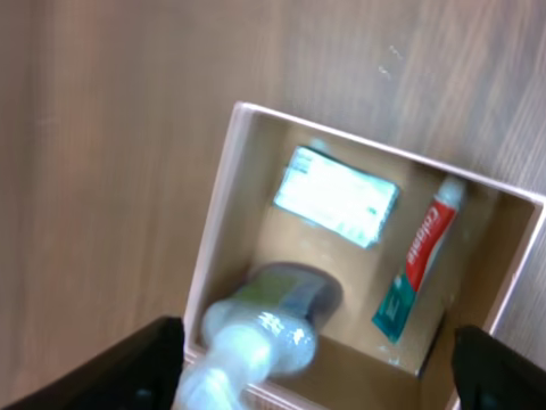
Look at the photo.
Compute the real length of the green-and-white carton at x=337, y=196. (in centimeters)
9.0 cm.
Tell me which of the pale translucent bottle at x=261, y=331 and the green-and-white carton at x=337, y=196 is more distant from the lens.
The green-and-white carton.
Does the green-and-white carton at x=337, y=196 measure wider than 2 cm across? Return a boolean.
True
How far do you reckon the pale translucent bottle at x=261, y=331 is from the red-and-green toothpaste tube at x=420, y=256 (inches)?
5.8 in.
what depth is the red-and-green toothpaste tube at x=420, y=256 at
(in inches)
12.2 in.
